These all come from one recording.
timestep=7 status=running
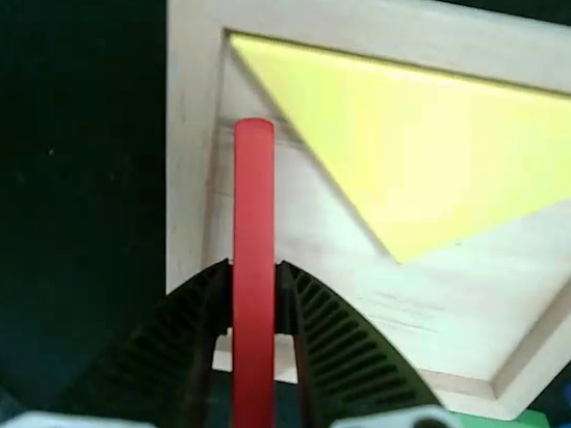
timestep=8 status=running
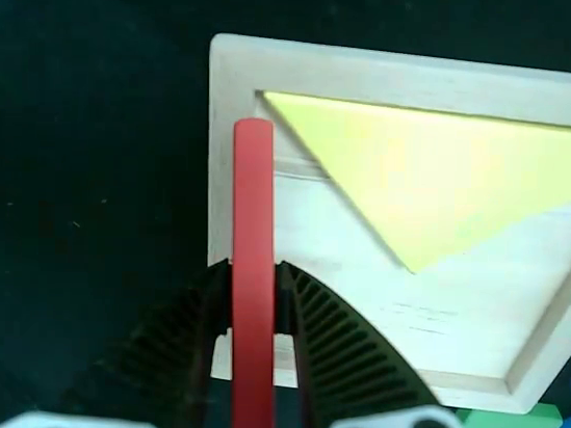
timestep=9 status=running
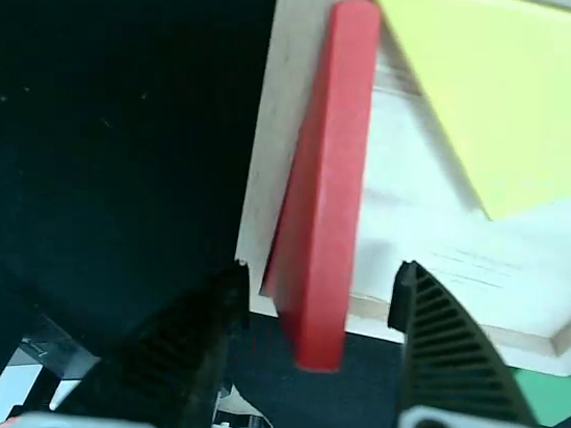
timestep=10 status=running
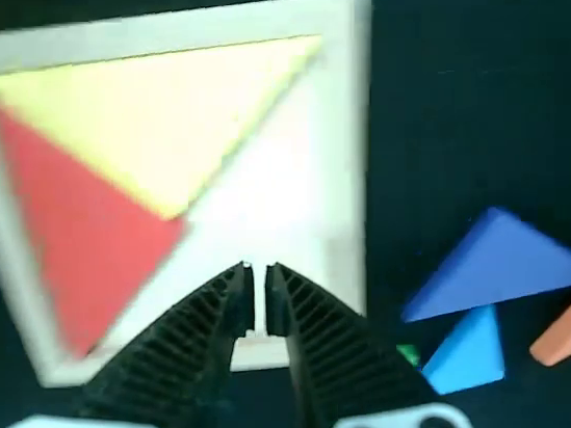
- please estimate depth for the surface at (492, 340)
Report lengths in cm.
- 17.6 centimetres
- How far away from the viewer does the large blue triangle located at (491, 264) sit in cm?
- 16.2 centimetres
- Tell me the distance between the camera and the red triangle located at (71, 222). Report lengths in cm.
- 15.7 centimetres
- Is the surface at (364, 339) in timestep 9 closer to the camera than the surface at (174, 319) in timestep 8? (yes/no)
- no
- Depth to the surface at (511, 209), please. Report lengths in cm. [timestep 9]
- 11.9 centimetres
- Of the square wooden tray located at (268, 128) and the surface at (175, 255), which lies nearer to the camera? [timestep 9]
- the square wooden tray located at (268, 128)
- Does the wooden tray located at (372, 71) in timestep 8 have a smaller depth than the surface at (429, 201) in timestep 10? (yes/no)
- yes
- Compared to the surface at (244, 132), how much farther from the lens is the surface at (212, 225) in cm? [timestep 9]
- 2.5 centimetres
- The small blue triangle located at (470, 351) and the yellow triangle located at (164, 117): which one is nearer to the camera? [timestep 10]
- the yellow triangle
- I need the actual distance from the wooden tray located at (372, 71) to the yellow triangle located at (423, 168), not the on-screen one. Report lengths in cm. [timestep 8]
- 3.0 centimetres
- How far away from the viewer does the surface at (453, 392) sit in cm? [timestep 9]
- 8.5 centimetres
